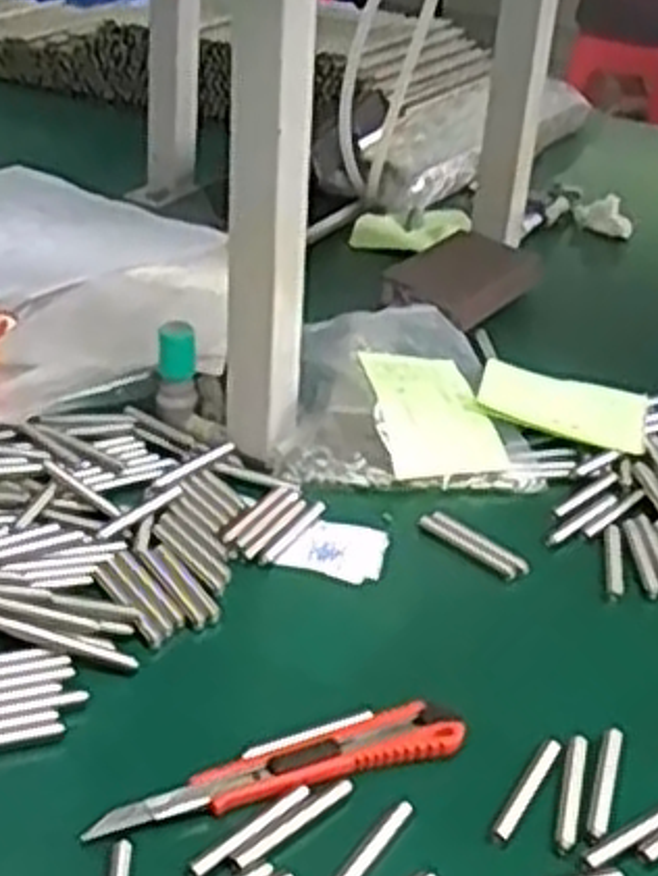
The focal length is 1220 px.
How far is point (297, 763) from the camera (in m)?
0.467
